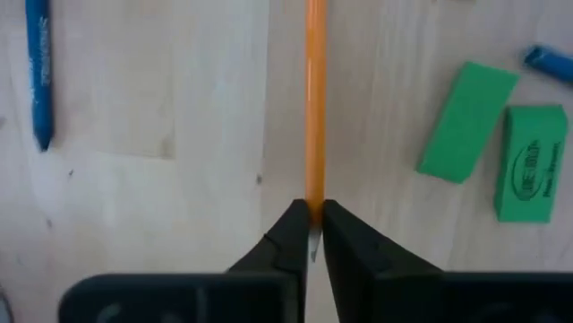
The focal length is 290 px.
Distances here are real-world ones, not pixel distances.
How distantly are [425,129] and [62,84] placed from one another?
0.184 metres

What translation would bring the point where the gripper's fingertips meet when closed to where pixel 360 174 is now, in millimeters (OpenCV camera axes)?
(23, -14, 26)

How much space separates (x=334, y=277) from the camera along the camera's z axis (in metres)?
0.086

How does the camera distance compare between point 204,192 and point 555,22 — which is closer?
point 555,22

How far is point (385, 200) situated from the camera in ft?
0.447

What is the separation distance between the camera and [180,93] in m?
0.142

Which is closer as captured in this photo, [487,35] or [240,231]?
[487,35]

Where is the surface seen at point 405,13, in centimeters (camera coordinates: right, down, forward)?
(4.7, -6.1, 11.6)

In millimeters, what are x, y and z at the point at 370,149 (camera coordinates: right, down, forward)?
(37, -7, 132)

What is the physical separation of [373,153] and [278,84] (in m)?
0.053

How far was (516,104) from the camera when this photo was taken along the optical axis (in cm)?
11.7

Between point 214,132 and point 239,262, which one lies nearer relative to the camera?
point 239,262

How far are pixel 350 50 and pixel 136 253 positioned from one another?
0.161m

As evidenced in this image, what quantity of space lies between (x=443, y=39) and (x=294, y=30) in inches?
2.42

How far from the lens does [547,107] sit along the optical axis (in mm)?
114

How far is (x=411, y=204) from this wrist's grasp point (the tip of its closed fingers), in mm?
53

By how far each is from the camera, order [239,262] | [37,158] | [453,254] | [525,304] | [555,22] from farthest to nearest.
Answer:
1. [37,158]
2. [453,254]
3. [555,22]
4. [239,262]
5. [525,304]

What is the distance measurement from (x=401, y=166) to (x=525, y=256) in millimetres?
70

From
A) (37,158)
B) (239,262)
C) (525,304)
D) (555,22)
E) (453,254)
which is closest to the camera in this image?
(525,304)

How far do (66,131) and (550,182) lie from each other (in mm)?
234

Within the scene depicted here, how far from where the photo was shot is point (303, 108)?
0.435 feet

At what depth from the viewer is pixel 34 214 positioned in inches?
6.97

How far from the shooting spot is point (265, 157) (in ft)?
0.465

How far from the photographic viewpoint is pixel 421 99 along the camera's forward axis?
123 mm

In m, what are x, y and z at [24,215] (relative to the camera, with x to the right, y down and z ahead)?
(-0.164, 0.032, 0.178)

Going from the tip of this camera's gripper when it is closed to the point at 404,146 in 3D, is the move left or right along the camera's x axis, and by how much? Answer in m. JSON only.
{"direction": "right", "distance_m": 0.041}

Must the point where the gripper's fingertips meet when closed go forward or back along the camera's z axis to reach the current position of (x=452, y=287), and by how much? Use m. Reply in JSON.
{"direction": "back", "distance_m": 0.074}
